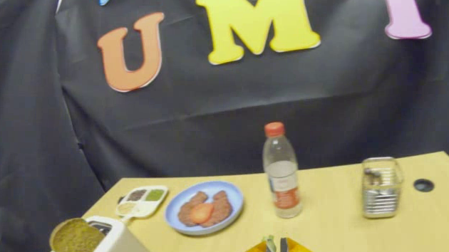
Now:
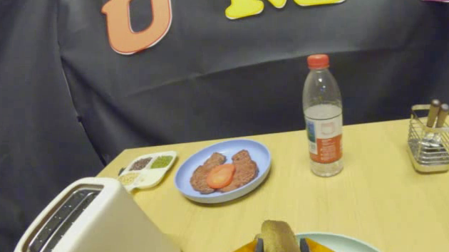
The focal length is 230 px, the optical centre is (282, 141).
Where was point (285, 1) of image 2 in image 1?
[263, 47]
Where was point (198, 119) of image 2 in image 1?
[187, 154]
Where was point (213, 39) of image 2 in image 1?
[198, 82]
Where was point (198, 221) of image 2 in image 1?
[182, 249]
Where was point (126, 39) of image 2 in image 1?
[121, 77]
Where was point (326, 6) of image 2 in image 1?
[301, 51]
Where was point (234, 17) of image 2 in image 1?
[217, 63]
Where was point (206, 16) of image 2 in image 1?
[192, 59]
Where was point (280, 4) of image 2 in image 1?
[258, 51]
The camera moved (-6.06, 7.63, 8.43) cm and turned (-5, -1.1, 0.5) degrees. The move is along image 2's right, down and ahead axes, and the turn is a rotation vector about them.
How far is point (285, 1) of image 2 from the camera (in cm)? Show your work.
Match in image 1: (263, 47)
Lens distortion: too large to triangulate
Depth ≈ 55.2 cm
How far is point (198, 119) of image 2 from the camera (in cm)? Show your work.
Match in image 1: (187, 154)
Lens distortion: too large to triangulate
Depth ≈ 73.5 cm
